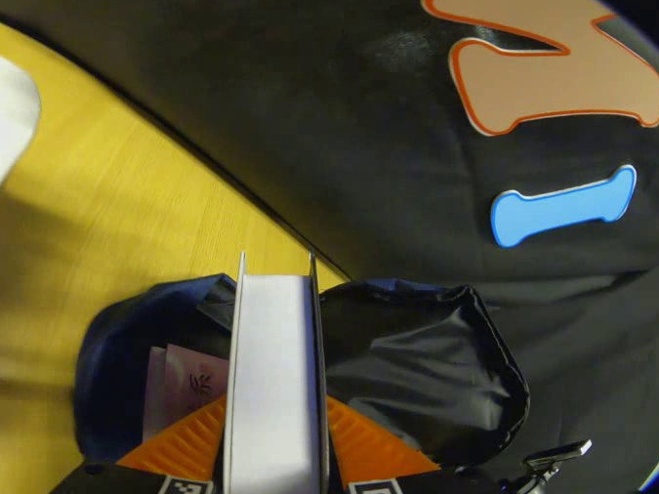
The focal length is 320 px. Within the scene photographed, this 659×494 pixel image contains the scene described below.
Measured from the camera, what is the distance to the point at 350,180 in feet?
1.247

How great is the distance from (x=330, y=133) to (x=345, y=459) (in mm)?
313

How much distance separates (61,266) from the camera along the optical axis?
7.30 inches

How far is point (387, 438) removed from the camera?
3.81 inches

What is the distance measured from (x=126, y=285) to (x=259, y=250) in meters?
0.217

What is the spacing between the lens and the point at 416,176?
1.195ft

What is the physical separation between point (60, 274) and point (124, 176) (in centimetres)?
13.2

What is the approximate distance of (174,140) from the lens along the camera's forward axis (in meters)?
0.327

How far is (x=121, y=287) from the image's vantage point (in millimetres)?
233

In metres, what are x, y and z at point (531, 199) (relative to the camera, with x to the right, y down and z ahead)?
(0.297, -0.084, 0.382)

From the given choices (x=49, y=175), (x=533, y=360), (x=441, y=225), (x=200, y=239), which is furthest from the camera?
(x=533, y=360)

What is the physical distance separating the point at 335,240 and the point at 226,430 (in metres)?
0.445

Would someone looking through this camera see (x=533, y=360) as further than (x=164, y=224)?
Yes

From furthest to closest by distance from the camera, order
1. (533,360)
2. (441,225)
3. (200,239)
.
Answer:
1. (533,360)
2. (441,225)
3. (200,239)

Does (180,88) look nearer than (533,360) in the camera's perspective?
Yes

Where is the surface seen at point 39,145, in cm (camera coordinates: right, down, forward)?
(-25.1, -11.5, 17.4)

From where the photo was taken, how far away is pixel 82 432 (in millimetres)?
133

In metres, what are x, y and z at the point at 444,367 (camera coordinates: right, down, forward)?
(0.089, 0.098, 0.204)

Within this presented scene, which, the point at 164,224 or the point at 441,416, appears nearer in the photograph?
the point at 441,416

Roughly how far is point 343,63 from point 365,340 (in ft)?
0.848

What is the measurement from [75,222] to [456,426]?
1.183ft

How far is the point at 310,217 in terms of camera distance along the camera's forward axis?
465mm

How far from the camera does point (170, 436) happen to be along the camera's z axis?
3.36 inches
